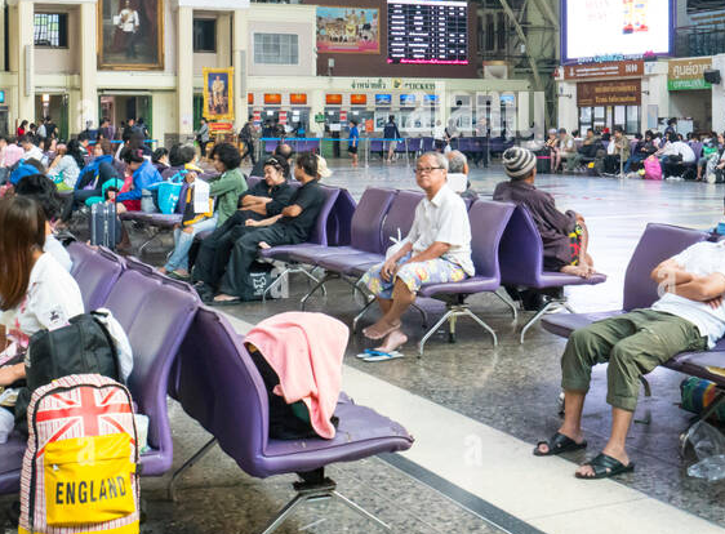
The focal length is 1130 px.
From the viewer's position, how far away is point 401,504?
4.63m

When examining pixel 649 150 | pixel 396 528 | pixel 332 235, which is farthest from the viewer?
pixel 649 150

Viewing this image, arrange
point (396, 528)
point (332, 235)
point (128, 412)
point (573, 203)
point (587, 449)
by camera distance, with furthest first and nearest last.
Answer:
1. point (573, 203)
2. point (332, 235)
3. point (587, 449)
4. point (396, 528)
5. point (128, 412)

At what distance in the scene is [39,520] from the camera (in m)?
3.36

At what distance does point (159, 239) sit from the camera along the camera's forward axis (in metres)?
15.9

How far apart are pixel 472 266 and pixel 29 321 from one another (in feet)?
13.3

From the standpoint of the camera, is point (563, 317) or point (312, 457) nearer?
point (312, 457)

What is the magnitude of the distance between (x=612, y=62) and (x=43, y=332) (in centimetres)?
2981

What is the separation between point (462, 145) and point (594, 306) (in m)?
30.1

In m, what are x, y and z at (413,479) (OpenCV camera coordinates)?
(0.23, 0.91, 4.96)

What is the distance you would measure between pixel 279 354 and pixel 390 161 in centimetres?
3681

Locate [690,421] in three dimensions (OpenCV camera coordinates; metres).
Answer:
(1.69, 0.79, 5.77)

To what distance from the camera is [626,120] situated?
4322cm

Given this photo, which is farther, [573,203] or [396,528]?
[573,203]

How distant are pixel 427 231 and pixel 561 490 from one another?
3297 millimetres

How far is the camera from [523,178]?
27.9ft

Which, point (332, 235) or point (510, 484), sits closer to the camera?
point (510, 484)

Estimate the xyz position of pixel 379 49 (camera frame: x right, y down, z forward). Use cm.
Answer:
(79, -959, 4953)

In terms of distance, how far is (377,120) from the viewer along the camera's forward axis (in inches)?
1938

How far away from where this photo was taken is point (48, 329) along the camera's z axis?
12.5 ft

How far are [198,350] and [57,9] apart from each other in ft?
137

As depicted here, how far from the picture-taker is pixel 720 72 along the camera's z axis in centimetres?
3599

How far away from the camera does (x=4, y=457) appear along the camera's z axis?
394 centimetres
